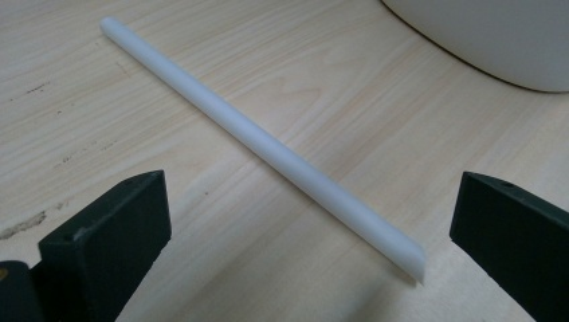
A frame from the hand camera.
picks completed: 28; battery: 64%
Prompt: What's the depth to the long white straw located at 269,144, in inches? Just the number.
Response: 5.6

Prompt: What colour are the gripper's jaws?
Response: Black or very dark

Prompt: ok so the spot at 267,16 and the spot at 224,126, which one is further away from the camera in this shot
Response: spot at 267,16

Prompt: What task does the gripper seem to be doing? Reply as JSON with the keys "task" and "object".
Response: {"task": "reaching to pick up", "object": "long thin tube"}

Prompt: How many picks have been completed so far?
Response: 28 picks have been completed.

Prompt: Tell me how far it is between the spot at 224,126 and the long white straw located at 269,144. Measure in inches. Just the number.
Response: 1.1

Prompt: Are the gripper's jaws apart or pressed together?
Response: Apart

